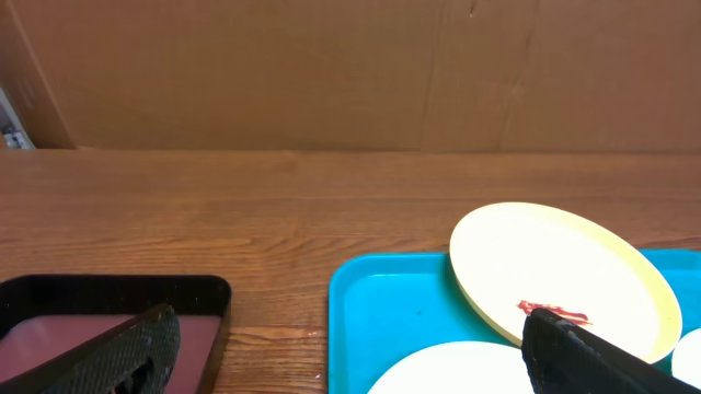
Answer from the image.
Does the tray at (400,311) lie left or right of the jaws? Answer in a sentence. To center on the tray at (400,311), the arm must translate right.
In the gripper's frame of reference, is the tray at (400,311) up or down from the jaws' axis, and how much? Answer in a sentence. The TCP, moving up or down in the tool frame to center on the tray at (400,311), needs to go 15.3 centimetres down.
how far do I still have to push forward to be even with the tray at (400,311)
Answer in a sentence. The approach-axis offset between the TCP and the tray at (400,311) is 16.4 centimetres.
